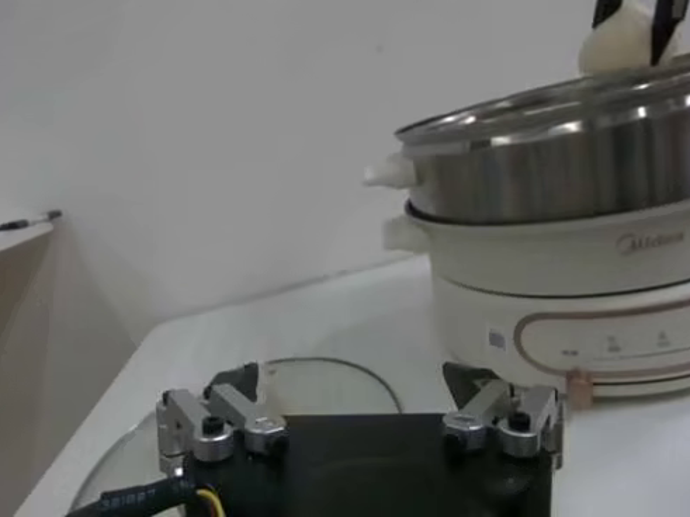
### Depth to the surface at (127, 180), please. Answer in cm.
70.7 centimeters

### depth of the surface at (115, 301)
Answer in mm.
756 millimeters

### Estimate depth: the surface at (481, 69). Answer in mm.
698 millimeters

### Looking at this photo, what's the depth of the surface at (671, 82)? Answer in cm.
26.2 centimeters

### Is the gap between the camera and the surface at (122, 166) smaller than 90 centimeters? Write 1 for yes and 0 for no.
1

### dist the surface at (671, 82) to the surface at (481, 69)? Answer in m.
0.474 meters

